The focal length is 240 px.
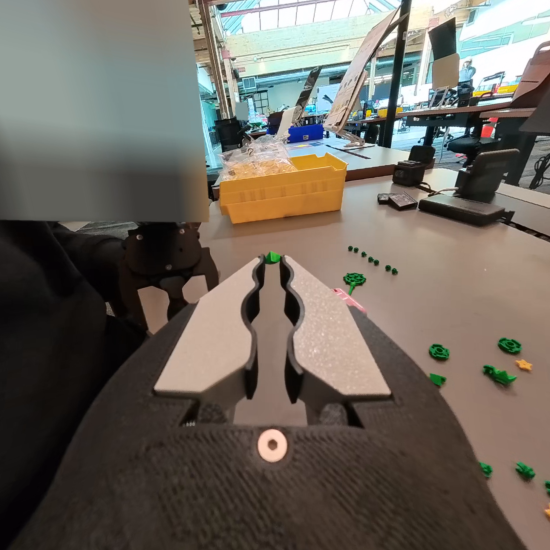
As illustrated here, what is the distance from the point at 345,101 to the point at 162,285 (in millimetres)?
1277

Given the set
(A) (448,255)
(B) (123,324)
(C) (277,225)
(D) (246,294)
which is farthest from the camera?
(C) (277,225)

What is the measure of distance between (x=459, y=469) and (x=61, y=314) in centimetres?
31.8

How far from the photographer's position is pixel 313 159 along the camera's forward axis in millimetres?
697

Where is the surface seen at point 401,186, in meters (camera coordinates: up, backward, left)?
(0.247, -0.679, -0.353)

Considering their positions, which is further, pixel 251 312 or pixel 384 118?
pixel 384 118

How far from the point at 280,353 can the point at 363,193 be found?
56.8 centimetres

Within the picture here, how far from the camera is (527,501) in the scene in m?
0.139

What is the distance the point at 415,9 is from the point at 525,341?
761.1 cm

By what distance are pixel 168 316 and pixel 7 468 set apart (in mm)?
132

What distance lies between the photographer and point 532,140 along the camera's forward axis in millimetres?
1816

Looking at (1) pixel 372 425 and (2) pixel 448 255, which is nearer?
(1) pixel 372 425

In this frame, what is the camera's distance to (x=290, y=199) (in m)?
0.556

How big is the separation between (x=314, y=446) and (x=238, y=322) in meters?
0.046

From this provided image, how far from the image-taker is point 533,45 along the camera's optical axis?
4.057m

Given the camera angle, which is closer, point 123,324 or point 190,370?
point 190,370

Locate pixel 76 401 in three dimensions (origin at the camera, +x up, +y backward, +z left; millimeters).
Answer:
(-106, -199, 167)

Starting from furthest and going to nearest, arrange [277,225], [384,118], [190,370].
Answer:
[384,118] → [277,225] → [190,370]

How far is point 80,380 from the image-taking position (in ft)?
0.699

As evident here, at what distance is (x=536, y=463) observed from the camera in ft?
0.501

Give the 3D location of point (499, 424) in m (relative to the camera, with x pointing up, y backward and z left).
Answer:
(-0.108, -0.173, -0.162)

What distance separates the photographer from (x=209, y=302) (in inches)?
3.74

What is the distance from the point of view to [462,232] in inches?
16.43
